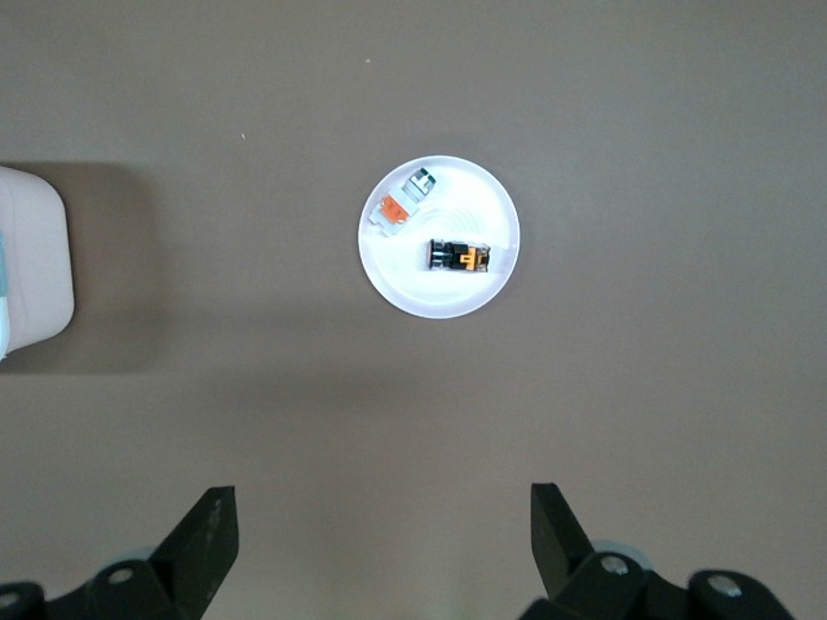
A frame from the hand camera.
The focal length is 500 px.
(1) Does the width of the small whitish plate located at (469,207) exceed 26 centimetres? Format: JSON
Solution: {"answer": false}
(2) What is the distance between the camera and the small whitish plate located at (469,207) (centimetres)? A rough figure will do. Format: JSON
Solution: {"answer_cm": 58}
